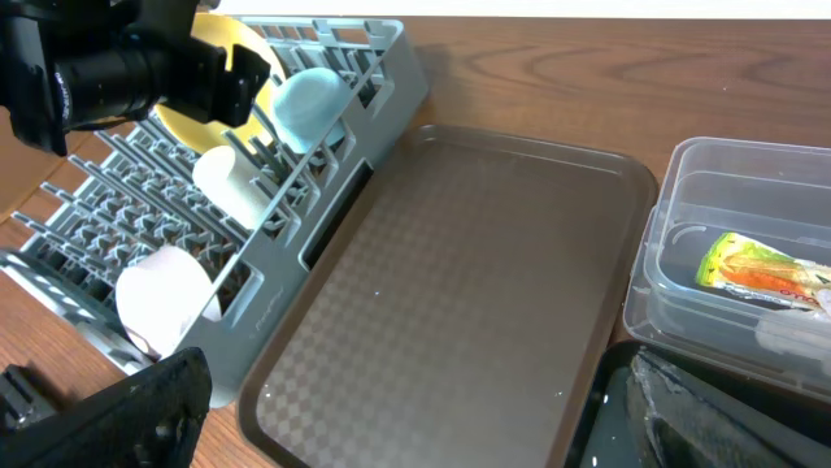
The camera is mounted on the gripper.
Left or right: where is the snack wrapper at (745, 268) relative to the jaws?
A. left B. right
B

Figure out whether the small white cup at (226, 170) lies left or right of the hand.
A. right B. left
B

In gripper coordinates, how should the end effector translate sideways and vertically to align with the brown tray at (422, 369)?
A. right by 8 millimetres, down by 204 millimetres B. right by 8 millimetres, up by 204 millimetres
A

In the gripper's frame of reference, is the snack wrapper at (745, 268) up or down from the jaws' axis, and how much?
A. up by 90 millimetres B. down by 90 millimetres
B

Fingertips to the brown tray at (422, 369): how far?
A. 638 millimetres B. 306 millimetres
B

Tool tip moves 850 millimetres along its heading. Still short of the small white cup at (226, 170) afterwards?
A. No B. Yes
A

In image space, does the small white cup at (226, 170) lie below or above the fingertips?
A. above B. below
A

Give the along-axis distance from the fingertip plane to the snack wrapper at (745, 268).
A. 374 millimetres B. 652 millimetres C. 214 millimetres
C

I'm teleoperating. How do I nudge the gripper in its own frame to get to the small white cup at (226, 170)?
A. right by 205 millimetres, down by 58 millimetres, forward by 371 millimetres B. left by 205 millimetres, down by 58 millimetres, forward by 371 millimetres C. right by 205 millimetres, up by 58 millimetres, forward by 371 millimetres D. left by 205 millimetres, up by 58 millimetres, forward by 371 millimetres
B

